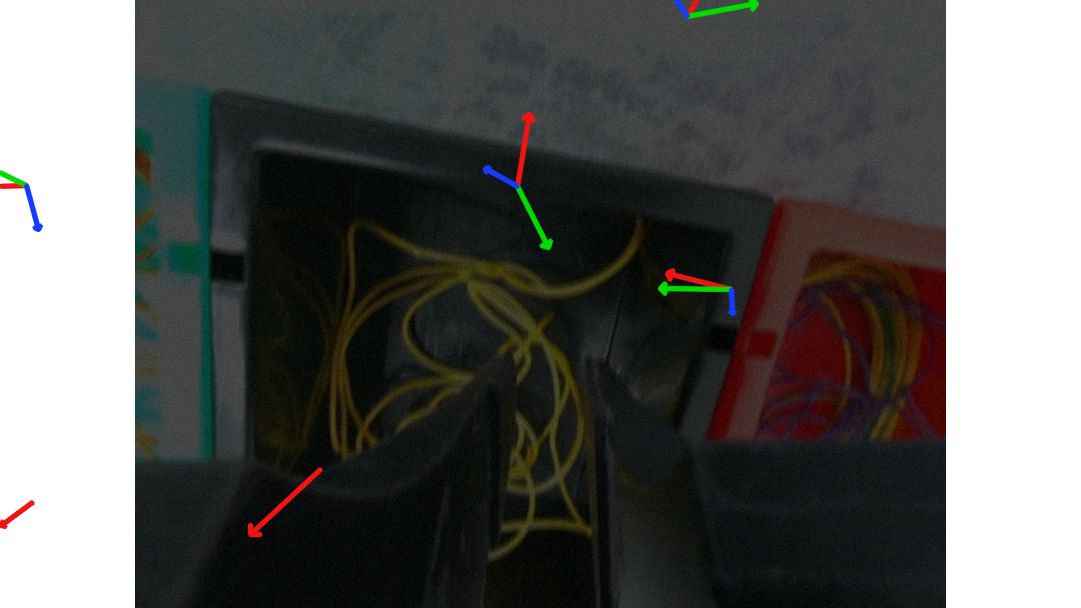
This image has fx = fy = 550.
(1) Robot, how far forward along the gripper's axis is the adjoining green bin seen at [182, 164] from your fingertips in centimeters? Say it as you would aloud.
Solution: one centimetre
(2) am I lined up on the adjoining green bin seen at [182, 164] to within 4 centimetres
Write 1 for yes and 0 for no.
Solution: 0
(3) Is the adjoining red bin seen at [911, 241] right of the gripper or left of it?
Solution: right
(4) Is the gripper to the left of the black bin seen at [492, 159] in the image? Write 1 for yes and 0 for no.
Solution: 0
